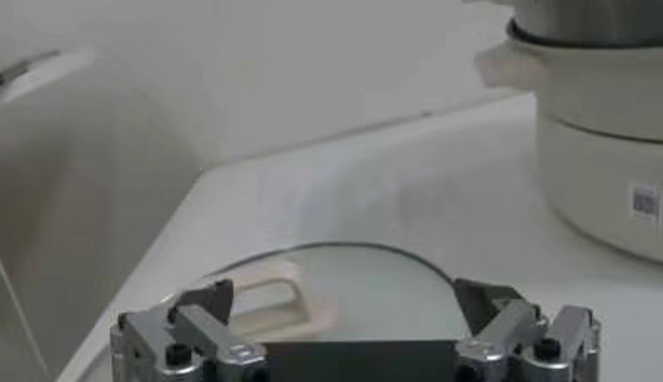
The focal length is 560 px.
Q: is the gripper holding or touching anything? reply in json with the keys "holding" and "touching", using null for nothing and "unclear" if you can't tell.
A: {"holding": null, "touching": "unclear"}
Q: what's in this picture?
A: a two-jawed gripper is over a white surface, with a round clear lid with a beige handle in front of it and part of a cream-coloured pot or cooker off to the right.
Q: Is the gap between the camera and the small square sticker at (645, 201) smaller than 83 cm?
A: Yes
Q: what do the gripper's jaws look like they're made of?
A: they look like they're mostly metal.
